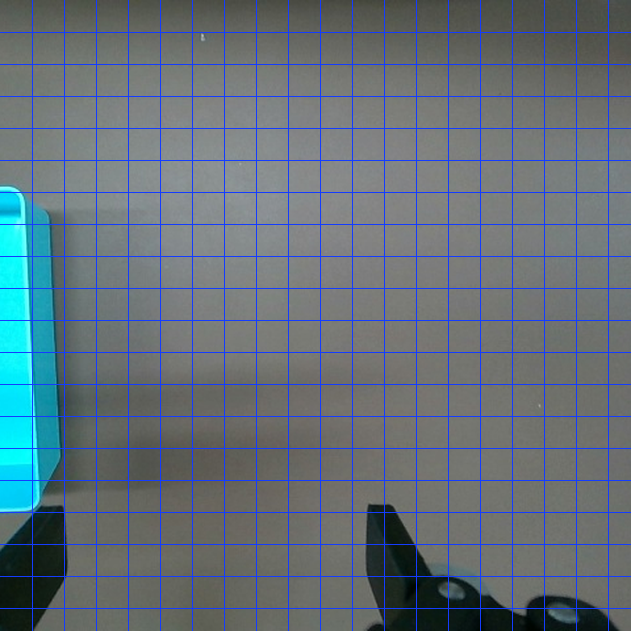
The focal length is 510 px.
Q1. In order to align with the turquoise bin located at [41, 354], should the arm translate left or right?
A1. Left

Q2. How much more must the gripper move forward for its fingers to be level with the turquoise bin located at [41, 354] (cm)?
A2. Approximately 37.2 cm

